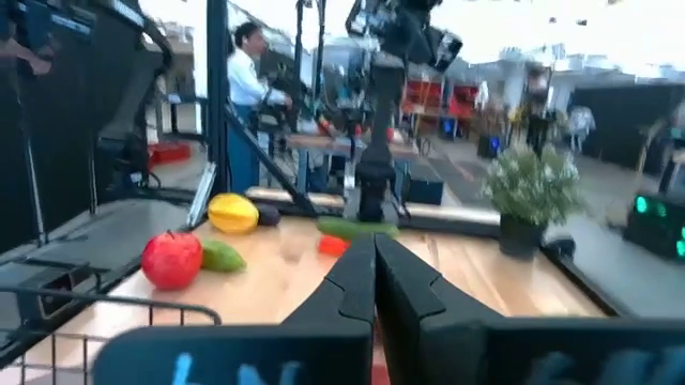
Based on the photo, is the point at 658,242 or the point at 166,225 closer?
the point at 166,225

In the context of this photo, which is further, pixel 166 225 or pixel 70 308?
pixel 166 225

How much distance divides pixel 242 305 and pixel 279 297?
0.175 ft

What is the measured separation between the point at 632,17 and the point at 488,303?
5.33 m

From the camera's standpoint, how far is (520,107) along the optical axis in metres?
4.79

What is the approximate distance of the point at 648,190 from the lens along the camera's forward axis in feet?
11.91

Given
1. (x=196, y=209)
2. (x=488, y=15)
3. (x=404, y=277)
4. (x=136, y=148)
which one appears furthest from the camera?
(x=488, y=15)

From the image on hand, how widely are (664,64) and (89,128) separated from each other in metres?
6.10

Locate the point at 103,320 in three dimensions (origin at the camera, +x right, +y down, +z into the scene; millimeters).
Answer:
(-289, 158, 413)

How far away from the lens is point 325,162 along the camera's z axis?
3.28 meters

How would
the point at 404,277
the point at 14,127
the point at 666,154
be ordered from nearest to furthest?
1. the point at 404,277
2. the point at 14,127
3. the point at 666,154

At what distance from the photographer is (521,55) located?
462.9 centimetres

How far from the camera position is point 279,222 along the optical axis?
2.528ft

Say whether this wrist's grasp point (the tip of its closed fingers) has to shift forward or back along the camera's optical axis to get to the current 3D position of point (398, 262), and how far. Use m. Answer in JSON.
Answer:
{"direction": "back", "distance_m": 0.027}

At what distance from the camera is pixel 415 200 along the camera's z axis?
2.87 m

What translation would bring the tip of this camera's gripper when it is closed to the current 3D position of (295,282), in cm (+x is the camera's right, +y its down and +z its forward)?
(-8.1, 12.5, 42.8)

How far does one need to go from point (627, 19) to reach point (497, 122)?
1827mm

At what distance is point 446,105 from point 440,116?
0.584 feet

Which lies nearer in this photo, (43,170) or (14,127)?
(14,127)

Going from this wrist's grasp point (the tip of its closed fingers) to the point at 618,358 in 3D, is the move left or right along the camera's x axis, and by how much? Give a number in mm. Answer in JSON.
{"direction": "right", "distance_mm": 17}

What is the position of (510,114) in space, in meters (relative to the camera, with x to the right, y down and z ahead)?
(2.416, -1.082, 4.886)

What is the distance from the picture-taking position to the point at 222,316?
1.459ft

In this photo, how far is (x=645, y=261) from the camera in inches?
120.05

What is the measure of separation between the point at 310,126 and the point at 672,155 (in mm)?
4213

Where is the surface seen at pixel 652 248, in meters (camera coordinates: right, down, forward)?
(3.016, 0.563, 3.288)

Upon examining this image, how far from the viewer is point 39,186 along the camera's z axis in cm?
226.5

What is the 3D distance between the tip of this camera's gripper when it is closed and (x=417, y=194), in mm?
2814
